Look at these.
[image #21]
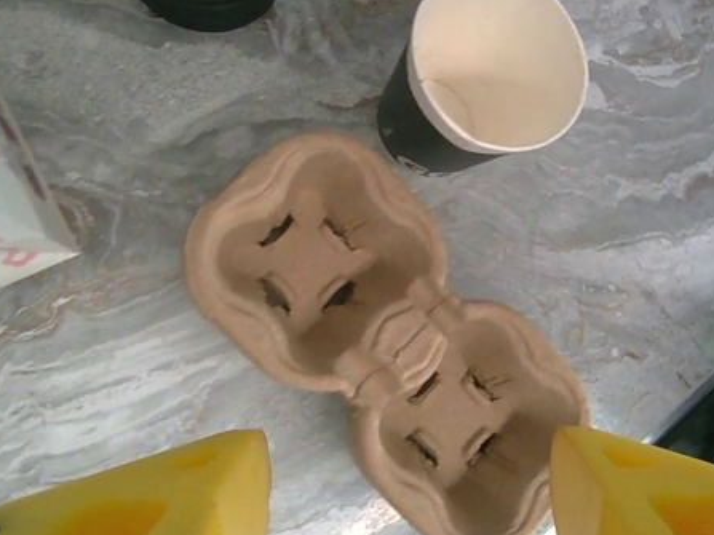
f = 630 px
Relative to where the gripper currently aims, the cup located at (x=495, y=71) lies 1.9 in to the right and 0.1 in up.
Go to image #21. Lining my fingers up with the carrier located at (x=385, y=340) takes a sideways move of 0.4 in to the left.
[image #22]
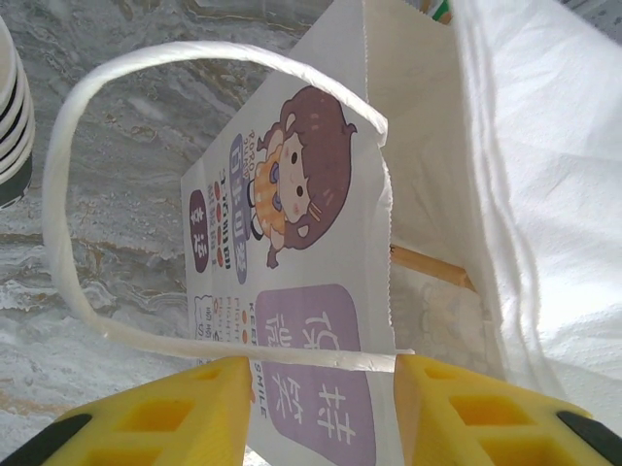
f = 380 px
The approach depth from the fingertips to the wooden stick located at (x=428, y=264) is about 5.3 in.
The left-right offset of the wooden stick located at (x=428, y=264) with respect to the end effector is 2.6 in to the right.
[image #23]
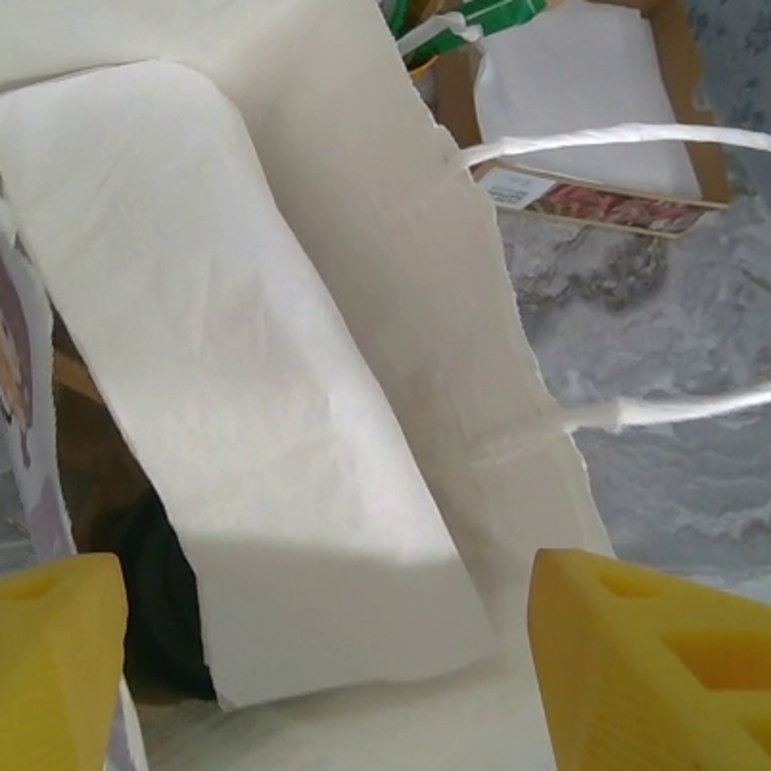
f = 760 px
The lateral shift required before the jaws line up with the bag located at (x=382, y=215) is 0.7 in to the right.
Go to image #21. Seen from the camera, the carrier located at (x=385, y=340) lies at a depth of 11.2 in.
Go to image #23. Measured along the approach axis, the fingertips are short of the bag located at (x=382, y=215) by 6.3 in.
